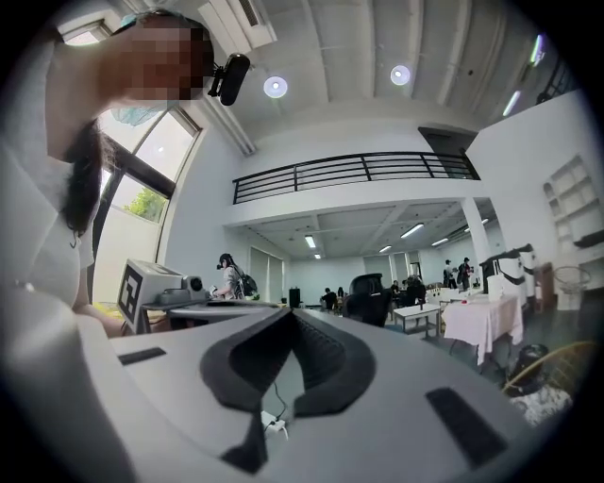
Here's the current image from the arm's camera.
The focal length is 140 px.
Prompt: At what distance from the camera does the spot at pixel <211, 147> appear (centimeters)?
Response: 238.8

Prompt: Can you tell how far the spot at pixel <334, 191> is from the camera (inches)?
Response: 93.7

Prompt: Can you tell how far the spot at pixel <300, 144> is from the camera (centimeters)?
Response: 303.5

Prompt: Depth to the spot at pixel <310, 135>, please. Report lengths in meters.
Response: 3.027

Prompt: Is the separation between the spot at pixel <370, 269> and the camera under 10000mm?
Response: yes

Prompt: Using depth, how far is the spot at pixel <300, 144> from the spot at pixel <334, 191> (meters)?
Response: 1.688

